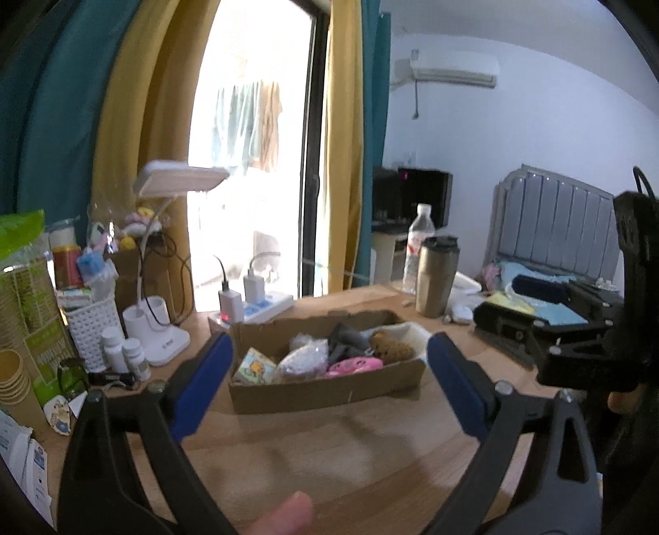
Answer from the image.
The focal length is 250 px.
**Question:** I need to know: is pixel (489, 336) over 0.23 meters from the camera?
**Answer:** yep

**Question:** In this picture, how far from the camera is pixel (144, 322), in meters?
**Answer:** 0.321 meters

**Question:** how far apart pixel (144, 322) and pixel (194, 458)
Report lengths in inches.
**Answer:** 9.2 inches

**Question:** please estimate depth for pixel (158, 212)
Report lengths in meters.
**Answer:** 0.281 meters

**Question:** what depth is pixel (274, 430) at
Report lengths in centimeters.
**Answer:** 24.6 centimeters

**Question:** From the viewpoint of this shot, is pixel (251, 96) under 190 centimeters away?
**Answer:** yep

